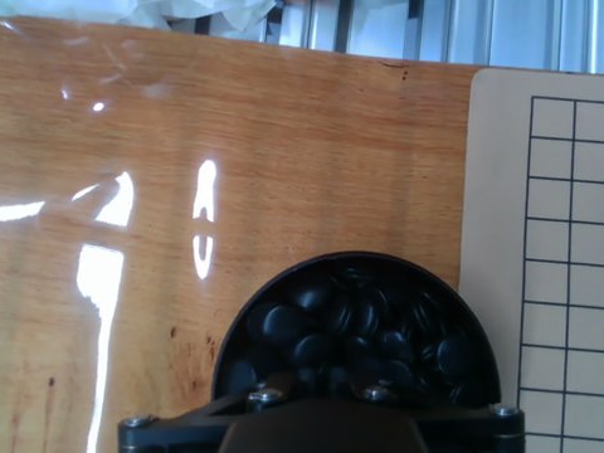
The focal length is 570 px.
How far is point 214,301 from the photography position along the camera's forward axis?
306 mm

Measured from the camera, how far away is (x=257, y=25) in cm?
32.3

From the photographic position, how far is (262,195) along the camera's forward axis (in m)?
0.31

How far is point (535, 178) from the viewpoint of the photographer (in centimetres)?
30.7

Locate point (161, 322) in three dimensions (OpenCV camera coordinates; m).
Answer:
(-0.074, 0.051, 0.306)

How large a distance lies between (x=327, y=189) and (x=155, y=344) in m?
0.12

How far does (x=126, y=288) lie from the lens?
30.8 centimetres

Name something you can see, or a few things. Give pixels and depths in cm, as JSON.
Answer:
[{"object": "round black bowl", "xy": [480, 342], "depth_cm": 26.1}, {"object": "table", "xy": [77, 290], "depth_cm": 30.9}]

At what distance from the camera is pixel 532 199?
306 mm

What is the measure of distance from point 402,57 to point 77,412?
0.26m

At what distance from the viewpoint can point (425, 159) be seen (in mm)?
311

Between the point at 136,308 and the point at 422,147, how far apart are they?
0.581 ft

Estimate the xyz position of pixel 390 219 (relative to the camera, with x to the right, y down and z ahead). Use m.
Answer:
(0.049, -0.004, 0.308)

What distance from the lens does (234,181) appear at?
0.31 meters

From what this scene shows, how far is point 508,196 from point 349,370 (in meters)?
0.13
